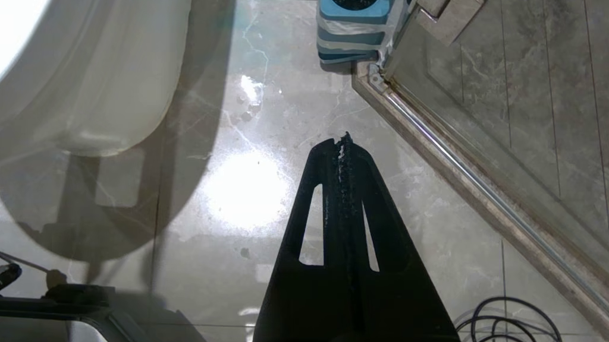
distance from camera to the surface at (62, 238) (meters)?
0.626m.
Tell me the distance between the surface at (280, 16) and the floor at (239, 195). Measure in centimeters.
34.0cm.
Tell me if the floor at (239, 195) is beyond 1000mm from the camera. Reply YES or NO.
NO.
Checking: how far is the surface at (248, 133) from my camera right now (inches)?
26.2in.
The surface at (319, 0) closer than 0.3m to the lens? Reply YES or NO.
NO.
